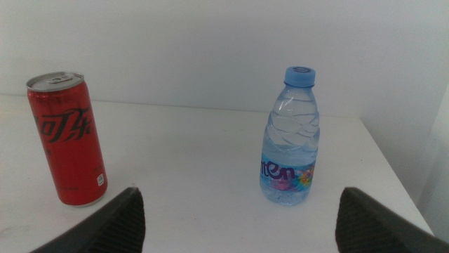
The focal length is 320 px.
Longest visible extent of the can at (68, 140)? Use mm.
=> My estimate is 153 millimeters.
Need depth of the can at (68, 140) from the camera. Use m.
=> Estimated at 0.33 meters.
